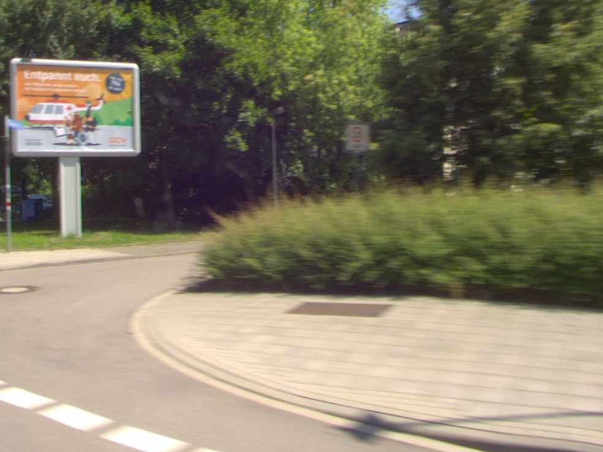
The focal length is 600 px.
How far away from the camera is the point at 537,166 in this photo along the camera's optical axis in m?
13.1

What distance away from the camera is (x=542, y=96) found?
11.9 meters

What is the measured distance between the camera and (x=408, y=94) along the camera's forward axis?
1298 centimetres

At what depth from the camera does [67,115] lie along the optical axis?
58.1 feet

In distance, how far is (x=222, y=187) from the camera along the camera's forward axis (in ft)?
96.7

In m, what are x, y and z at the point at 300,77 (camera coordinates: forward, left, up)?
(22.65, 0.08, 5.43)

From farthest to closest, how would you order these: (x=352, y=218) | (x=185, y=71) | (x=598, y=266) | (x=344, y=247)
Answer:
(x=185, y=71)
(x=352, y=218)
(x=344, y=247)
(x=598, y=266)

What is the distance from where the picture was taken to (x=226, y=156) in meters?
20.9

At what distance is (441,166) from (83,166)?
41.6 feet

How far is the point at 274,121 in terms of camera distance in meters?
22.2

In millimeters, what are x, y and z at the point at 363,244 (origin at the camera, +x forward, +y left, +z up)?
(8524, -841, -251)

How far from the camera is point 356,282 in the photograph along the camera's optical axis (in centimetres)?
858

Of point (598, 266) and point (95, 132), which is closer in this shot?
point (598, 266)

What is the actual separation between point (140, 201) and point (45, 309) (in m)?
24.7

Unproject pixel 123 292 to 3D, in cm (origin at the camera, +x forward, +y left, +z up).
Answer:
(959, 292, -106)

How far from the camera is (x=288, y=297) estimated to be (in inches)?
329

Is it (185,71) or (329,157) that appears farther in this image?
(329,157)

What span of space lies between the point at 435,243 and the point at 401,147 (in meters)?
4.26

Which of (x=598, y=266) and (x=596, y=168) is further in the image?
(x=596, y=168)

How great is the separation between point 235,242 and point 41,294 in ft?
10.7

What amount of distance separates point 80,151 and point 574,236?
14.7 m

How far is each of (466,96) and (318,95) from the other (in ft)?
36.6

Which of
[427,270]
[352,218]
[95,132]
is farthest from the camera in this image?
[95,132]
